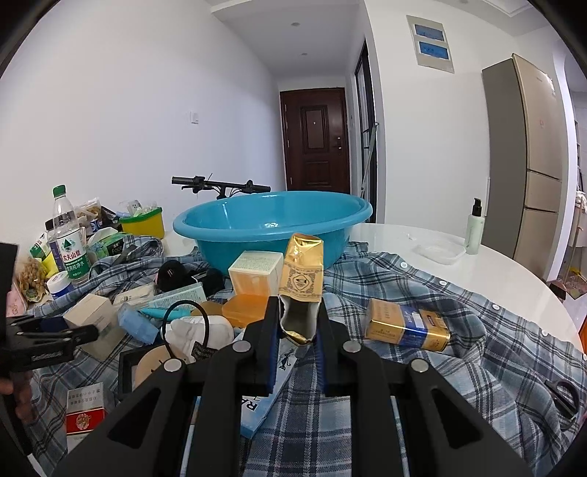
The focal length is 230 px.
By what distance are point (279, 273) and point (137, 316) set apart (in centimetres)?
16.3

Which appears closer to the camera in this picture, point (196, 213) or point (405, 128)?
point (196, 213)

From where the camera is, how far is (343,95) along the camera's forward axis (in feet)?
11.049

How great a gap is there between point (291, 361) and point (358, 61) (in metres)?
3.156

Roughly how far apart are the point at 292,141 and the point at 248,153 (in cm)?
194.3

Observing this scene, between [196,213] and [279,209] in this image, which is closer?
[196,213]

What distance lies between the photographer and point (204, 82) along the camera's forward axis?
1261mm

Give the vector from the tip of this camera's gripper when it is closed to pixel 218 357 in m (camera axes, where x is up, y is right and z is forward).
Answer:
(-0.002, -0.027, -0.061)

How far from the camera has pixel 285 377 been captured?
0.157 meters

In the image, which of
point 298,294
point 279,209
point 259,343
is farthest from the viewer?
point 279,209

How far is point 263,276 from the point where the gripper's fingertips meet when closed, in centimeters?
10.1

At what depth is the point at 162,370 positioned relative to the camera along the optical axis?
0.058m

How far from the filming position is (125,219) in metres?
0.505

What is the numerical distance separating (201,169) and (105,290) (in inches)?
53.02

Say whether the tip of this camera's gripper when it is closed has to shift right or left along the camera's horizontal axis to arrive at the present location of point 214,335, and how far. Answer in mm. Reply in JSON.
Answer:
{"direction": "left", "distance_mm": 66}

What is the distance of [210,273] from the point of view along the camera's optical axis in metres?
0.315

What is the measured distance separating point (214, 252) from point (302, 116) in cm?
414.8

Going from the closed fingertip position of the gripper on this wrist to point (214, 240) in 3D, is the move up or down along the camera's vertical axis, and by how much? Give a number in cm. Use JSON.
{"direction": "up", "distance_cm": 4.2}

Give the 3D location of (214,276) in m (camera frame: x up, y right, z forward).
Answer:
(-0.045, -0.114, 0.313)

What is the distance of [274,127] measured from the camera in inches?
128.10

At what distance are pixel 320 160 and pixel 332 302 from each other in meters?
4.086

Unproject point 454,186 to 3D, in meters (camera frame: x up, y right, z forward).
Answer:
(0.441, 1.221, 1.341)

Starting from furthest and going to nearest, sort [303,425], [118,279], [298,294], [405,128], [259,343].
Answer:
1. [405,128]
2. [118,279]
3. [303,425]
4. [298,294]
5. [259,343]

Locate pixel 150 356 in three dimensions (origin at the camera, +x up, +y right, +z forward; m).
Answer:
(-0.099, -0.128, 0.155)

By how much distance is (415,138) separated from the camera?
50.37 inches

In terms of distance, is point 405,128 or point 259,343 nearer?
point 259,343

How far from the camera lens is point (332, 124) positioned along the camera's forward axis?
11.984ft
